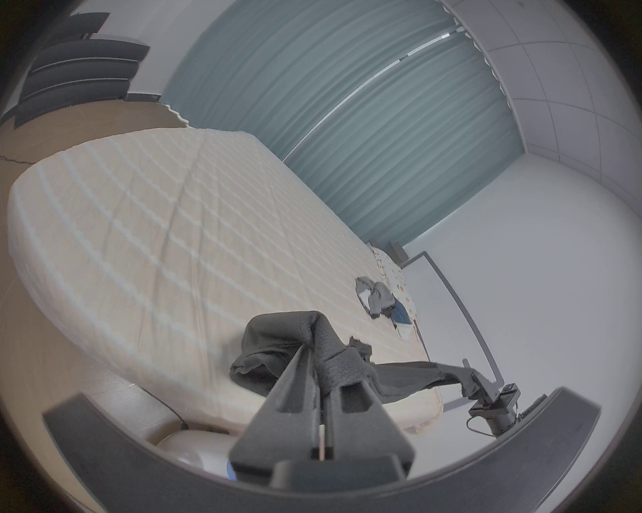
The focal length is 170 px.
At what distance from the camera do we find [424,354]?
3.558ft

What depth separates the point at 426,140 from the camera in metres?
1.333

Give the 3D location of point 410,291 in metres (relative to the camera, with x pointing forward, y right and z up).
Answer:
(1.580, 0.896, -0.347)

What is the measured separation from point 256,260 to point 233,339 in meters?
0.228

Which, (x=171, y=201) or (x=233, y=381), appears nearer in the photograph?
(x=233, y=381)

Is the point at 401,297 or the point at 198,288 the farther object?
the point at 401,297

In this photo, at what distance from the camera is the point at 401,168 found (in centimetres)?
152.2

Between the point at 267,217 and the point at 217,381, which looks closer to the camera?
the point at 217,381

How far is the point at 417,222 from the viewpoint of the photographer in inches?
73.52

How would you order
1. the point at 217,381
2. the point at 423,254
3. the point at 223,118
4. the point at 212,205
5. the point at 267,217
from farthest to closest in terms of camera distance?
the point at 423,254, the point at 223,118, the point at 267,217, the point at 212,205, the point at 217,381

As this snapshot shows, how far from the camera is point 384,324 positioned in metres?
0.866

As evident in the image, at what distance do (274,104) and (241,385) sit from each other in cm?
184.8

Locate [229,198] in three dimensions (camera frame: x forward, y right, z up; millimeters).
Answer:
(515, -294, 190)

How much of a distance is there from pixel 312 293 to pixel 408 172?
1.658 metres

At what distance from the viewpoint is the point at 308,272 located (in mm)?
623

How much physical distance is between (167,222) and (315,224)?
73.8 cm

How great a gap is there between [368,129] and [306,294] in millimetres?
1568

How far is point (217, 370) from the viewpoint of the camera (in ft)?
0.749

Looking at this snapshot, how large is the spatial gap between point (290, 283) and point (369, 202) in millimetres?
1526

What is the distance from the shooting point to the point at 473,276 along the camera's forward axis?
1.177 m

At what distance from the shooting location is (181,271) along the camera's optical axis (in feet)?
0.912

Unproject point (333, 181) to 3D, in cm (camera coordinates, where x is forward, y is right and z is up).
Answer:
(163.0, 13.2, 73.2)

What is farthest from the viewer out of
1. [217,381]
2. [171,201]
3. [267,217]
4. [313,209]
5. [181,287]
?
[313,209]
